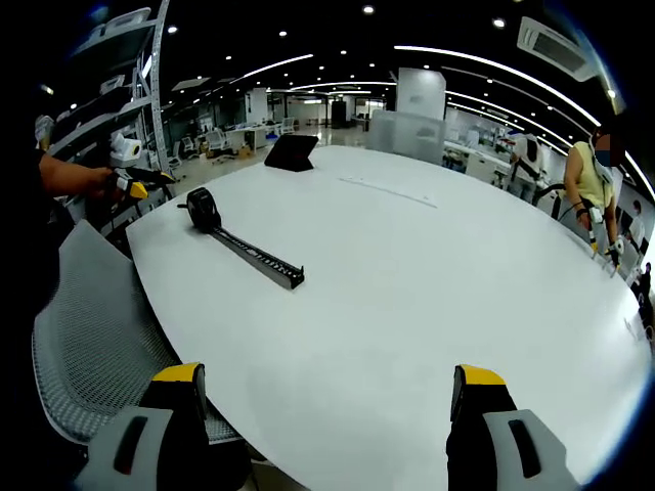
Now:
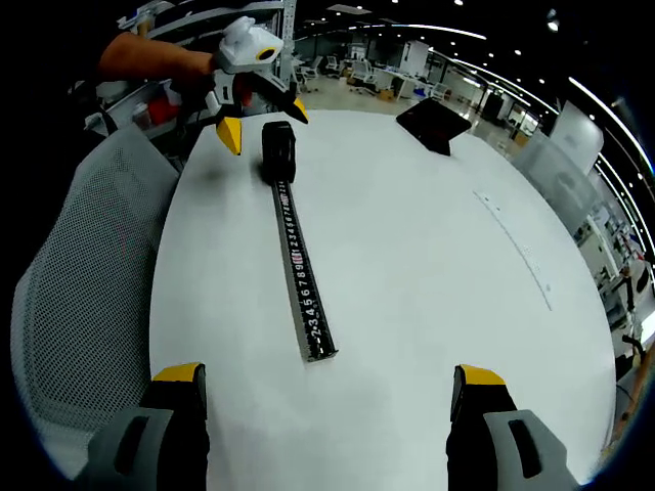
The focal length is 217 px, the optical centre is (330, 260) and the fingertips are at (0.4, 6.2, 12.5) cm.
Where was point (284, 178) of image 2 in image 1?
[215, 225]
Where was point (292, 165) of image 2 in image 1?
[217, 215]
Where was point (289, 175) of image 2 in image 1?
[217, 223]
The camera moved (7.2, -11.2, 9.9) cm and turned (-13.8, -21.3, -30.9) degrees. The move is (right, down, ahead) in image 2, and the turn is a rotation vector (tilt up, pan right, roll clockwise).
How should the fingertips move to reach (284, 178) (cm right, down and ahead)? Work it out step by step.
In image 1: (215, 225)
Lens distortion: too large to triangulate
Estimated depth ~ 29.3 cm
Right of the camera ~ -6.7 cm
Down from the camera ~ -11.8 cm
From the fingertips = (right, down, depth) - fingertips = (-6.7, -11.8, 29.3) - (0.4, 6.2, 12.5) = (-7.1, -18.0, 16.8) cm
Would the fingertips close on that exact spot? no
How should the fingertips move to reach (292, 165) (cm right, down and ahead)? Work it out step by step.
In image 1: (217, 215)
Lens distortion: too large to triangulate
Estimated depth ~ 28.7 cm
Right of the camera ~ -5.4 cm
Down from the camera ~ -13.6 cm
From the fingertips = (right, down, depth) - fingertips = (-5.4, -13.6, 28.7) - (0.4, 6.2, 12.5) = (-5.8, -19.8, 16.2) cm
Would the fingertips close on that exact spot? no
